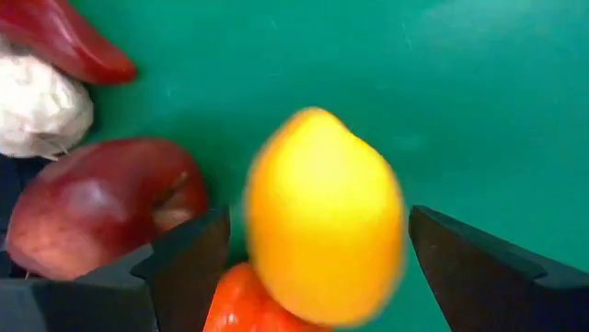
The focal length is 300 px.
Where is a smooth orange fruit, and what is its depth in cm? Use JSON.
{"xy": [324, 207], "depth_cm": 10.2}
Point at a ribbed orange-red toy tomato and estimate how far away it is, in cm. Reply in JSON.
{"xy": [244, 312], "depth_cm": 12.3}
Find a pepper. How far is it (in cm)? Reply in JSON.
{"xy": [43, 26], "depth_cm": 12.5}
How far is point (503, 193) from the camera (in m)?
0.136
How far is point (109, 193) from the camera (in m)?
0.109
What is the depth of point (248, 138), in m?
0.151
